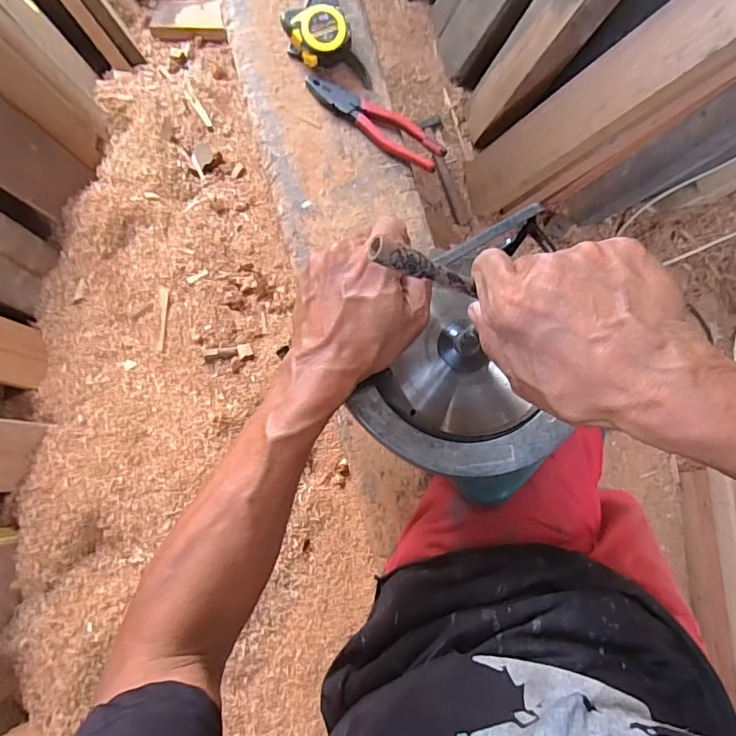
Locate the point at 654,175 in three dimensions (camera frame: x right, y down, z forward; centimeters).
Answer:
(64.3, -42.8, 115.3)

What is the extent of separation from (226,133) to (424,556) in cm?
94.6

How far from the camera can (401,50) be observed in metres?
1.340

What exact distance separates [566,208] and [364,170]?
771mm

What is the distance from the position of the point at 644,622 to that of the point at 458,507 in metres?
0.186

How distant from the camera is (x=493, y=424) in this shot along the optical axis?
407 millimetres

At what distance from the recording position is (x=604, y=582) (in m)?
0.447

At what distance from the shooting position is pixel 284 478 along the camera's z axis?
0.353 metres

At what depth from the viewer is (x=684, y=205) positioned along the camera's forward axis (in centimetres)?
130.8

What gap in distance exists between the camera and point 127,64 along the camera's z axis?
3.722 ft

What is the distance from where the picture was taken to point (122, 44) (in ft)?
3.685

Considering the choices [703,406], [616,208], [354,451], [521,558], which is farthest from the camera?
[616,208]

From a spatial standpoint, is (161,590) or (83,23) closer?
(161,590)

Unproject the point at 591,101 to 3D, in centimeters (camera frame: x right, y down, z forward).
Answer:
(44.1, -52.1, 103.1)

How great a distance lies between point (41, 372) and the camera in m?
0.870

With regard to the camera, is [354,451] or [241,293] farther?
[241,293]

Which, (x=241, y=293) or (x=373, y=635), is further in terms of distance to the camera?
(x=241, y=293)

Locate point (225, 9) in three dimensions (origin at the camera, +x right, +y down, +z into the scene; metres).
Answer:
(-0.180, -0.457, 0.699)

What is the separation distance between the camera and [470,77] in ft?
4.190

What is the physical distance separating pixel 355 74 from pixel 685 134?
76.3 centimetres

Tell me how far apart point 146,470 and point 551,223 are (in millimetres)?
1038

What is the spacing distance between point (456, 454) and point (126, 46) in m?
1.175

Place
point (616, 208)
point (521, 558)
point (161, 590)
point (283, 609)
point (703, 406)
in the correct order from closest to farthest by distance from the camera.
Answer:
point (703, 406), point (161, 590), point (521, 558), point (283, 609), point (616, 208)
